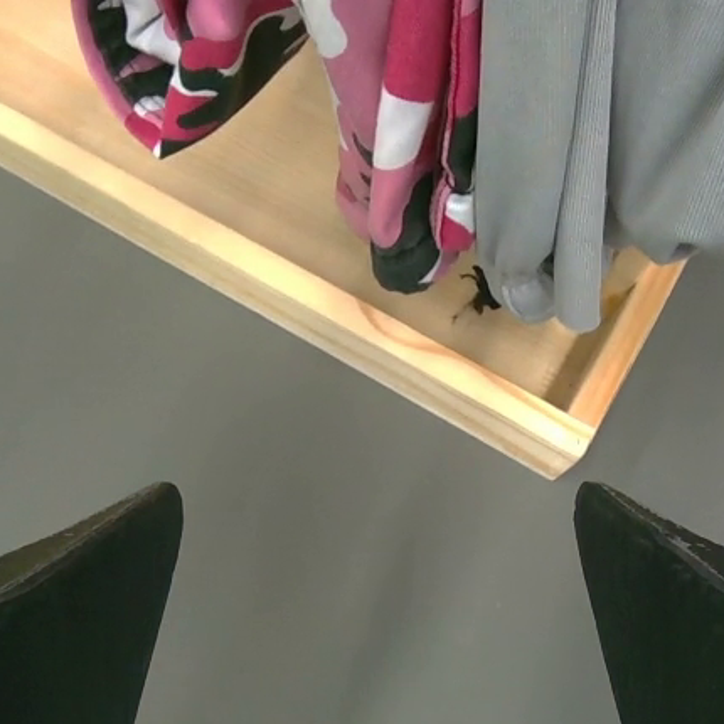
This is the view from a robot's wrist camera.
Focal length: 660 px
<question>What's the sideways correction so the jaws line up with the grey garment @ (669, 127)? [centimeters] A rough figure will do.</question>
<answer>right by 7 cm</answer>
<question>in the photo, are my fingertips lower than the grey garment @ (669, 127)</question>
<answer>yes</answer>
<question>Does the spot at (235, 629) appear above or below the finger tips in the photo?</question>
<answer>below</answer>
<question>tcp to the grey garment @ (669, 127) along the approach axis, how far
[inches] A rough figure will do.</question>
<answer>3 in</answer>
